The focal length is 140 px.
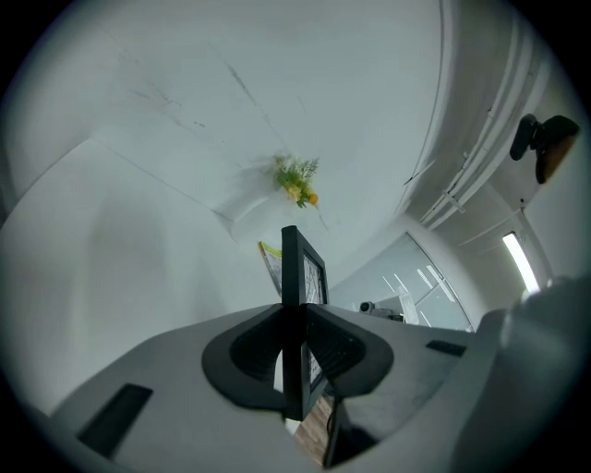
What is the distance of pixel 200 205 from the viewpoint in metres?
0.380

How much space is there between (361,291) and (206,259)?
8.067 ft

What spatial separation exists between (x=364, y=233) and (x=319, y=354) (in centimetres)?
182.2

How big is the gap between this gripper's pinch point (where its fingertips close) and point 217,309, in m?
0.205

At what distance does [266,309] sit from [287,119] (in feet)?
1.449

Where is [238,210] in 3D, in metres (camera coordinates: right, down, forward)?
(-0.202, -0.097, 0.482)

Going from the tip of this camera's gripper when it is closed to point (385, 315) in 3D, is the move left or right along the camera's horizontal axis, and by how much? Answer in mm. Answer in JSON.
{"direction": "right", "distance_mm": 139}

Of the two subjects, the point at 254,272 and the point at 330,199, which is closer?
the point at 254,272

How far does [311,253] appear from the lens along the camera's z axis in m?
0.151

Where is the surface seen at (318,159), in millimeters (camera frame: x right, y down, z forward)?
(89, -293, 484)

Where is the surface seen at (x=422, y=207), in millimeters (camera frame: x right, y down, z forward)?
(2407, -556, 2063)

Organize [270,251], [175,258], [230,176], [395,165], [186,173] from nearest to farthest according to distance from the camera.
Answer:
[175,258] < [186,173] < [230,176] < [270,251] < [395,165]

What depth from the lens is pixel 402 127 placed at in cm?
53.4

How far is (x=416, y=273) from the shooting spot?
6.093ft

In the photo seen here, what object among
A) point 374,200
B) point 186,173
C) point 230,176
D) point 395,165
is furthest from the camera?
point 374,200

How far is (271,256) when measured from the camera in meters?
0.589

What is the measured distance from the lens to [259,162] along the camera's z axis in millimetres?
387

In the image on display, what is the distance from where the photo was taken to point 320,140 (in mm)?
425

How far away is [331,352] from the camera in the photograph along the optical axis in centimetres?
7.4

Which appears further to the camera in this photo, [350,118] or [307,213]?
[307,213]

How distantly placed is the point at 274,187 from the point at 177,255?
0.375m

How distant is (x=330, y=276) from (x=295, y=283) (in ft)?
8.205

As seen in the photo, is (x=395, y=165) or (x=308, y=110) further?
(x=395, y=165)

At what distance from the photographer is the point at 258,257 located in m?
0.508

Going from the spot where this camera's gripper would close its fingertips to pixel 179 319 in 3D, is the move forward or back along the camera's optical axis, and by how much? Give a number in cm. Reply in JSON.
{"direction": "forward", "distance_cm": 4.2}

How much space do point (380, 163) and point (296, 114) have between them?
2.157 feet

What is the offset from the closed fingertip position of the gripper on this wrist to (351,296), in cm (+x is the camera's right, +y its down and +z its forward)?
(96.4, 96.3, 208.4)
